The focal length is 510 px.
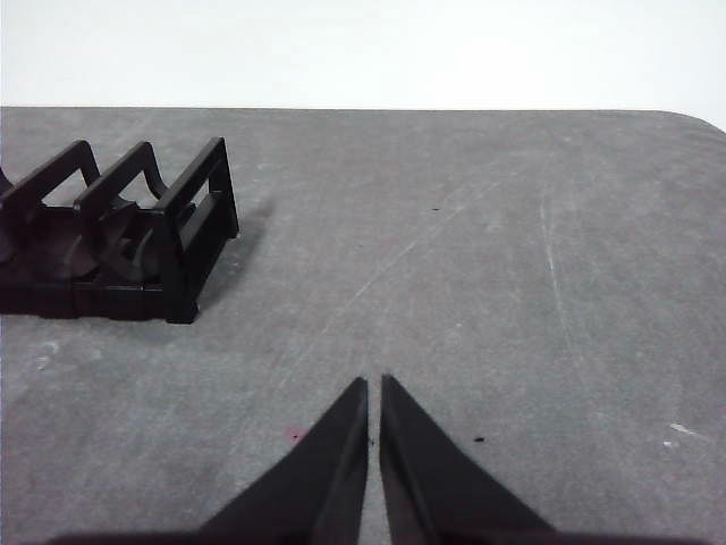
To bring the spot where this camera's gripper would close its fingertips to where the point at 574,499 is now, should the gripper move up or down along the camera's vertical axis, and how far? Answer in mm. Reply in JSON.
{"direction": "down", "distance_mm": 70}

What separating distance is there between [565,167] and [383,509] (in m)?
0.42

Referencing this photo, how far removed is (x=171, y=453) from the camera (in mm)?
242

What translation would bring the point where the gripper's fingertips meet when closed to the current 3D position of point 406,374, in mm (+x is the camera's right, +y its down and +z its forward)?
(18, 28, 162)

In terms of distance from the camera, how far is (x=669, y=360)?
29.6 centimetres

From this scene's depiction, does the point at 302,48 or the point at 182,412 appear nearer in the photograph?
the point at 182,412

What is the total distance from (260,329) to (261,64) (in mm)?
460

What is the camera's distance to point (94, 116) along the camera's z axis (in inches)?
25.61

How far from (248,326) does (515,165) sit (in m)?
0.34

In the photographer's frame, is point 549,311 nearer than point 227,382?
No

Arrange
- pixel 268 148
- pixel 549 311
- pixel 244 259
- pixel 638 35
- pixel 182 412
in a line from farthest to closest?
pixel 638 35 > pixel 268 148 > pixel 244 259 > pixel 549 311 > pixel 182 412

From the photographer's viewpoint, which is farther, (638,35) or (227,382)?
(638,35)

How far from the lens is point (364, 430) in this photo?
0.10 m

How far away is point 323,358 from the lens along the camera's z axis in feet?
0.97

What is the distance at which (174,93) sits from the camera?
26.70 inches

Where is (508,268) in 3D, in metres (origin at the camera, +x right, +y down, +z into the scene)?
(0.100, -0.002, 0.374)

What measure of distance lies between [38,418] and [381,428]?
0.745 feet

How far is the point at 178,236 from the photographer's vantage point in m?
0.30

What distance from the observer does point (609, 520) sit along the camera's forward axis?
0.712 feet

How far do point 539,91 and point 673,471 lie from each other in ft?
1.78

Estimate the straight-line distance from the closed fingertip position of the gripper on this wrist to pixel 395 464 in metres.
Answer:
0.03

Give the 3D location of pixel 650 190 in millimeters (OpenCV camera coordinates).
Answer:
(263, -76, 486)

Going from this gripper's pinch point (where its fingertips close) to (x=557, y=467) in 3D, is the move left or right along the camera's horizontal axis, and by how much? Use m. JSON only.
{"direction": "right", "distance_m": 0.085}

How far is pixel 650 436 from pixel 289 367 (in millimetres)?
189

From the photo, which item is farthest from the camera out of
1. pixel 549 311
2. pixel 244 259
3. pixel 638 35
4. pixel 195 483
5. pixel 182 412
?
pixel 638 35

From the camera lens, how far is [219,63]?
65.6 cm

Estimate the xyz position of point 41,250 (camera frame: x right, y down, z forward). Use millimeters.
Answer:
(-208, -13, 323)
